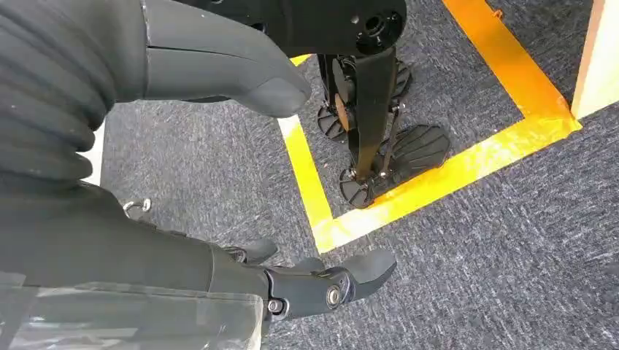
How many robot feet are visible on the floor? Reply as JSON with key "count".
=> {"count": 2}
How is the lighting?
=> Bright and even
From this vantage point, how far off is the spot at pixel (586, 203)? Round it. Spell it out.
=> forty-seven centimetres
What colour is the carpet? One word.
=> Grey
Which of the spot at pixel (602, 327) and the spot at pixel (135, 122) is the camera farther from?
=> the spot at pixel (135, 122)
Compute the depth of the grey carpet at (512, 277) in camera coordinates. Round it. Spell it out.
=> fifty centimetres
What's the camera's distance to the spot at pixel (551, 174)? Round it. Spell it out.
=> fifty-one centimetres
